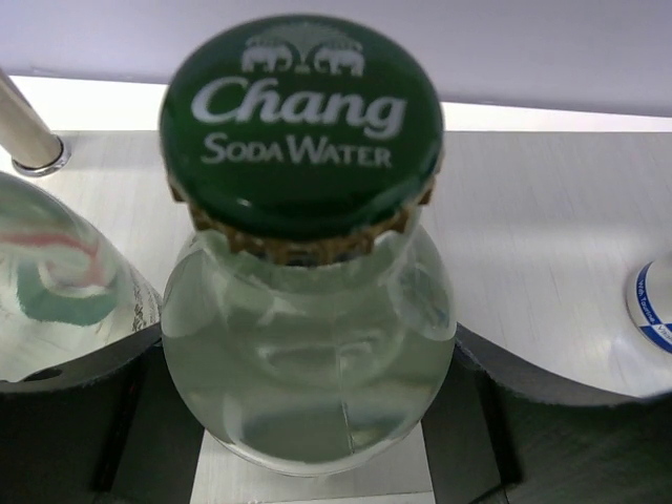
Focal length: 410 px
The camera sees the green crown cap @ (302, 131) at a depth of 2.2 inches.
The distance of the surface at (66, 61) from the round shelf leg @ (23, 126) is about 6.7 inches.
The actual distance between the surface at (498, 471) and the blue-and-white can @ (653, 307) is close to 7.2 inches.
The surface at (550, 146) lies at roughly 10.2 inches from the camera.
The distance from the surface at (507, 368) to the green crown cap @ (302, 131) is 2.4 inches.
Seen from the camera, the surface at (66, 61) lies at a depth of 13.2 inches.
